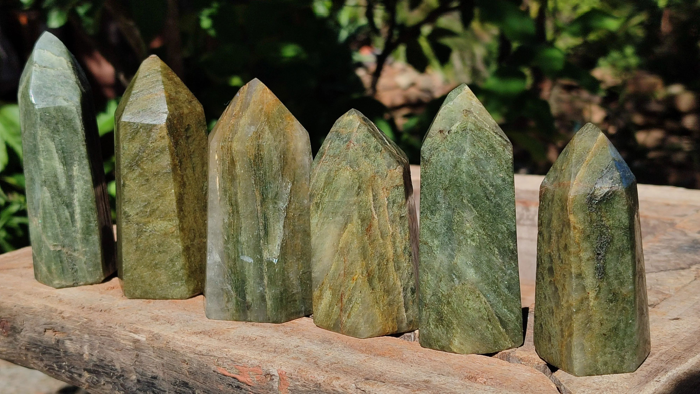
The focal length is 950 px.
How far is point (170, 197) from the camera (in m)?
0.38
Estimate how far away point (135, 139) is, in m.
0.38
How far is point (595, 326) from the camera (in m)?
0.32
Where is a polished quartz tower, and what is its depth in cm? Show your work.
Pixel: (467, 233)
Edges: (463, 84), (471, 351)
Span in the image = √((471 - 463)² + (351 - 84)²) = 267 px
Actual span ≈ 9.3 cm
Depth = focal length × actual span / span in the image = 950 × 9.3 / 267 = 33.1 cm
